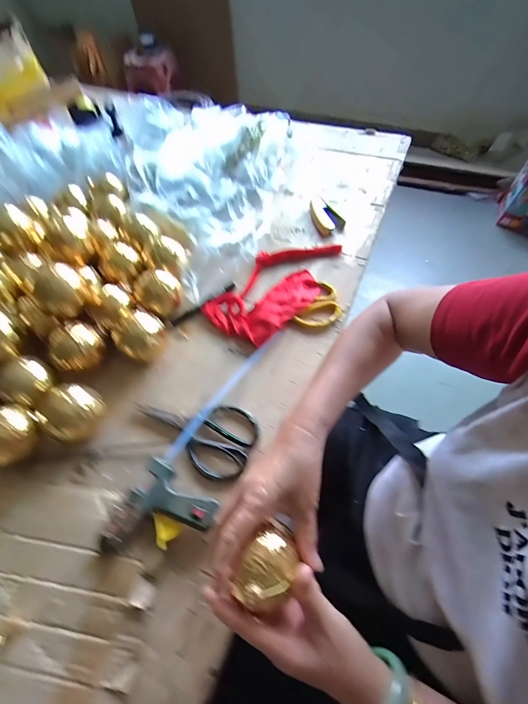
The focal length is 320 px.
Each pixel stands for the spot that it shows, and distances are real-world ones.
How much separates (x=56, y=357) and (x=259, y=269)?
371mm

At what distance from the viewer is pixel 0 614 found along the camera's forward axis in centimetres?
35.2

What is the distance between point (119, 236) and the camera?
0.598 meters

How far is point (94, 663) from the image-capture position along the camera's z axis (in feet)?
1.084

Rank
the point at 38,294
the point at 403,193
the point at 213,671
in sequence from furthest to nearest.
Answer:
the point at 403,193 > the point at 38,294 > the point at 213,671

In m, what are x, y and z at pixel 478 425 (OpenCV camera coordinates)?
(0.178, 0.061, 0.262)

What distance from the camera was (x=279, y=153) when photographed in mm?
750

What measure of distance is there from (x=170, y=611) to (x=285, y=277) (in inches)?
20.21

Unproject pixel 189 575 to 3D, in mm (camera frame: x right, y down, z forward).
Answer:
(-87, 259, 367)

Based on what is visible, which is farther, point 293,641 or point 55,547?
point 55,547

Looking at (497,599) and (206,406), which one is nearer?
(497,599)

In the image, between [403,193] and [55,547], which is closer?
[55,547]

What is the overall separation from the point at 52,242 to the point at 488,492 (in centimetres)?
64.5

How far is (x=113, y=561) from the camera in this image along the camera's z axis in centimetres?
37.2

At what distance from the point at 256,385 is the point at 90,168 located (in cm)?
68.9

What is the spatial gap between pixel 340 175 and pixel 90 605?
86.7 cm

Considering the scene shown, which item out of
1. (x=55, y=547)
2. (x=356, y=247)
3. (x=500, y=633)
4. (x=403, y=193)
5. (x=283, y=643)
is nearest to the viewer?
(x=500, y=633)

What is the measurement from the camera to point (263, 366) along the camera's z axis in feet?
1.619

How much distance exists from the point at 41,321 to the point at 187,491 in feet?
1.153

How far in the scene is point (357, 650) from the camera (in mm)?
267

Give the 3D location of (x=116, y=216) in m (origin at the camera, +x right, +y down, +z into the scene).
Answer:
(-0.296, -0.271, 0.634)

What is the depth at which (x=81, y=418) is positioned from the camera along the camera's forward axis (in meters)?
0.413

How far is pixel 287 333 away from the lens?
1.709 feet
